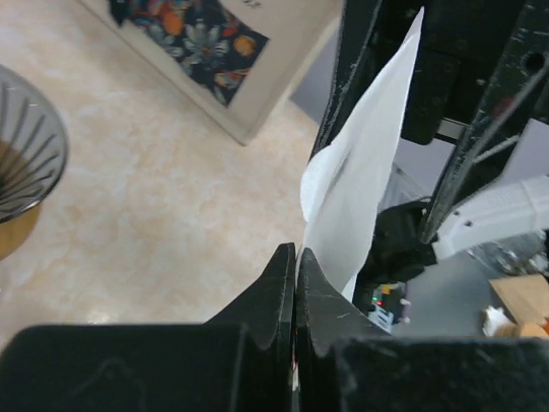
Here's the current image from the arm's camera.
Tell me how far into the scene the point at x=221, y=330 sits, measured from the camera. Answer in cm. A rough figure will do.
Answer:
Roughly 3 cm.
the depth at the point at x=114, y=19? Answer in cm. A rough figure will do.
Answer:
Roughly 56 cm.
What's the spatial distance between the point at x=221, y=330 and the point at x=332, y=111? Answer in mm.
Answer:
Roughly 149 mm.
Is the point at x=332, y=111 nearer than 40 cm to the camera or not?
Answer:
Yes.
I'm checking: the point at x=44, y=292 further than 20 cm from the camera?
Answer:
Yes.
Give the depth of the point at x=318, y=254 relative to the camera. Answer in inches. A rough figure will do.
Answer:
Roughly 5 in.
